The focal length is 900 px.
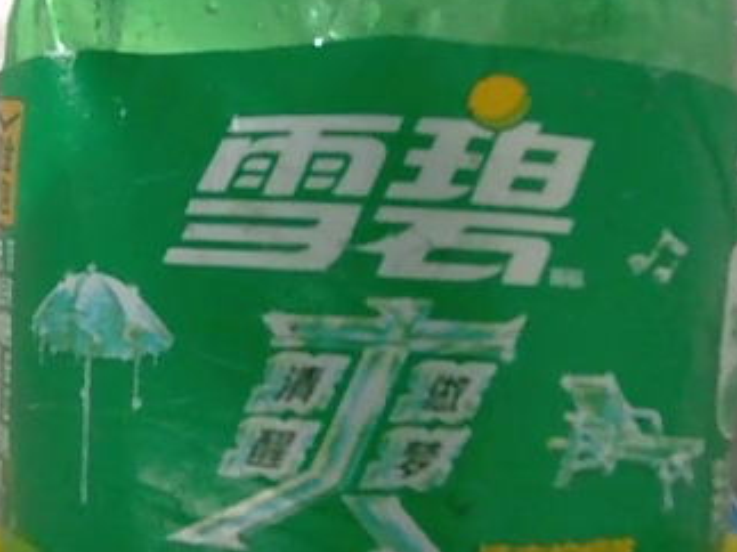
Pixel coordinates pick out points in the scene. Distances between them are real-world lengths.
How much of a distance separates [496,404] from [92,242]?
0.029 meters

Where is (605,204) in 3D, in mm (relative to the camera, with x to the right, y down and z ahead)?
(16, -5, 61)

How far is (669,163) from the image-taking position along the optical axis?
63mm

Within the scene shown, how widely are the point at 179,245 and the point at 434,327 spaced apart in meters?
0.017

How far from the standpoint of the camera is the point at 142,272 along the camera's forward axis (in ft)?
0.196

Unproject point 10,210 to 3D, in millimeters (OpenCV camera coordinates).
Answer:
(-27, -5, 67)

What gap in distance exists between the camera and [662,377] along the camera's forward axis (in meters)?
0.064

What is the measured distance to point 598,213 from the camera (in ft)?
0.199

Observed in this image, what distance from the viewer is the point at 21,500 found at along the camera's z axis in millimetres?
67

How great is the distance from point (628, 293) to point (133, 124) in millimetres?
35

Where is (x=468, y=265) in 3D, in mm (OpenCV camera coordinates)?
(6, -1, 58)

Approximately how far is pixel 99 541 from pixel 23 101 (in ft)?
0.105

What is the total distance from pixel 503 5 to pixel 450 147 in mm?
11

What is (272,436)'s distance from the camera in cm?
5.8

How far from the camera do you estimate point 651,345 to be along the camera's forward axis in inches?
2.49

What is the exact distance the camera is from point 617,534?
6.2 cm

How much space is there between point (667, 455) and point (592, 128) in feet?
0.078

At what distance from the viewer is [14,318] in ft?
0.220
